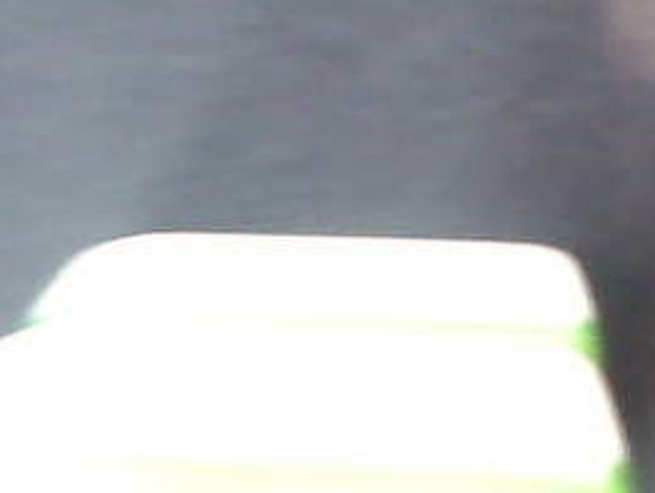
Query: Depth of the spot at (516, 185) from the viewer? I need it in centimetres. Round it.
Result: 11
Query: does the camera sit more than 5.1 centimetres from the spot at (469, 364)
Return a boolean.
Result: True
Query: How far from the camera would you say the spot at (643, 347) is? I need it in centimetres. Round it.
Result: 11
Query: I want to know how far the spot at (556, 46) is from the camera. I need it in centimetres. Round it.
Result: 10
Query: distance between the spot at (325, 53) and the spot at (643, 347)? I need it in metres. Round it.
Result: 0.04
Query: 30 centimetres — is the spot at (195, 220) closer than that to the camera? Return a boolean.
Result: True
